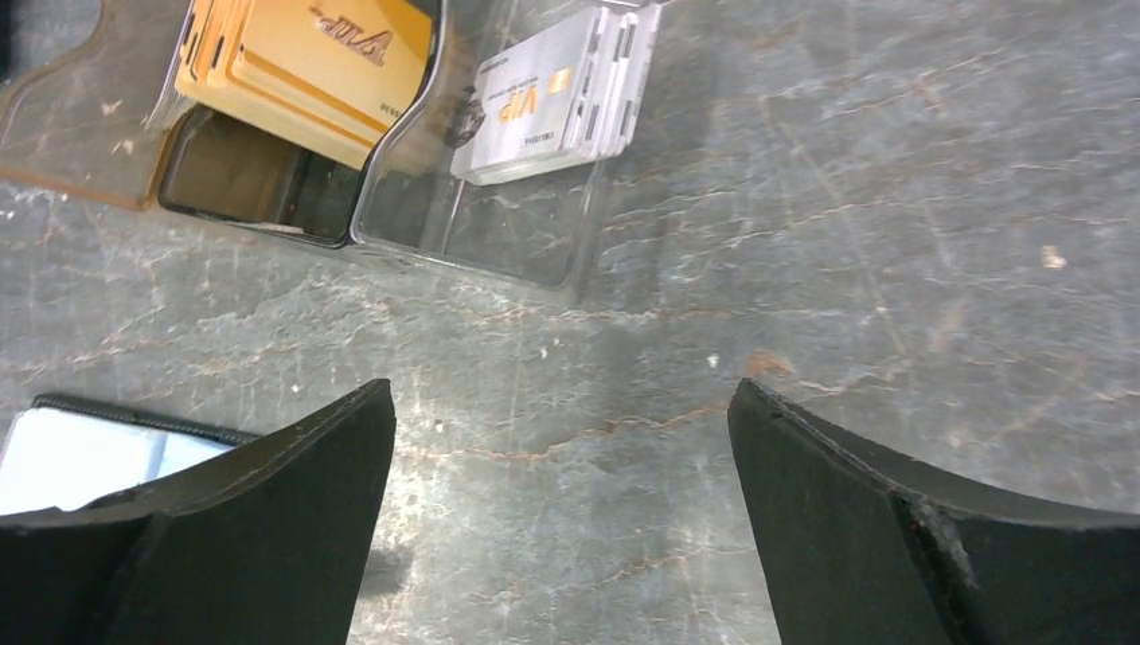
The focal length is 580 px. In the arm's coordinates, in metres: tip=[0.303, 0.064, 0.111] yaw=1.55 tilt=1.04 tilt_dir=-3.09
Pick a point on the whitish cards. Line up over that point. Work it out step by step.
Whitish cards: at (545, 109)
Going straight down, the gripper lands at: (591, 399)
Gap right in the image ≈ -0.012 m
Gap up in the image ≈ 0.104 m
Image right, in the arm's axes = (cos(yaw), sin(yaw)) = (cos(1.55), sin(1.55)) = (0.021, 1.000)
Image up, in the arm's axes = (-sin(yaw), cos(yaw)) = (-1.000, 0.021)
Move = gap right × image right + gap up × image up = -0.012 × (0.021, 1.000) + 0.104 × (-1.000, 0.021) = (-0.104, -0.010) m
Goal = tip + move = (0.303, 0.064) + (-0.104, -0.010) = (0.199, 0.054) m
Distance to move = √((-0.104)² + (-0.010)²) = 0.104 m
Lined up to begin with (within 0.02 m)? 0.104 ≥ 0.02, so no
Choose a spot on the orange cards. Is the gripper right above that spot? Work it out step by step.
Orange cards: at (316, 55)
Going straight down, the gripper lands at: (591, 399)
Gap right in the image ≈ -0.103 m
Gap up in the image ≈ 0.133 m
Image right, in the arm's axes = (cos(yaw), sin(yaw)) = (cos(1.55), sin(1.55)) = (0.021, 1.000)
Image up, in the arm's axes = (-sin(yaw), cos(yaw)) = (-1.000, 0.021)
Move = gap right × image right + gap up × image up = -0.103 × (0.021, 1.000) + 0.133 × (-1.000, 0.021) = (-0.135, -0.100) m
Goal = tip + move = (0.303, 0.064) + (-0.135, -0.100) = (0.168, -0.036) m
Distance to move = √((-0.135)² + (-0.100)²) = 0.168 m
Lined up (within 0.02 m)? 0.168 ≥ 0.02, so no
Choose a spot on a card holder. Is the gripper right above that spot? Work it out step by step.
Card holder: at (82, 450)
Going straight down, the gripper lands at: (591, 399)
Gap right in the image ≈ -0.228 m
Gap up in the image ≈ -0.023 m
Image right, in the arm's axes = (cos(yaw), sin(yaw)) = (cos(1.55), sin(1.55)) = (0.021, 1.000)
Image up, in the arm's axes = (-sin(yaw), cos(yaw)) = (-1.000, 0.021)
Move = gap right × image right + gap up × image up = -0.228 × (0.021, 1.000) + (-0.023) × (-1.000, 0.021) = (0.018, -0.228) m
Goal = tip + move = (0.303, 0.064) + (0.018, -0.228) = (0.321, -0.164) m
Distance to move = √(0.018² + (-0.228)²) = 0.229 m
Lined up (within 0.02 m)? 0.229 ≥ 0.02, so no
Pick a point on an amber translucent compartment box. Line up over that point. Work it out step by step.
Amber translucent compartment box: at (59, 135)
Going straight down, the gripper lands at: (591, 399)
Gap right in the image ≈ -0.279 m
Gap up in the image ≈ 0.138 m
Image right, in the arm's axes = (cos(yaw), sin(yaw)) = (cos(1.55), sin(1.55)) = (0.021, 1.000)
Image up, in the arm's axes = (-sin(yaw), cos(yaw)) = (-1.000, 0.021)
Move = gap right × image right + gap up × image up = -0.279 × (0.021, 1.000) + 0.138 × (-1.000, 0.021) = (-0.144, -0.276) m
Goal = tip + move = (0.303, 0.064) + (-0.144, -0.276) = (0.159, -0.212) m
Distance to move = √((-0.144)² + (-0.276)²) = 0.311 m
Lined up to begin with (within 0.02 m)? 0.311 ≥ 0.02, so no
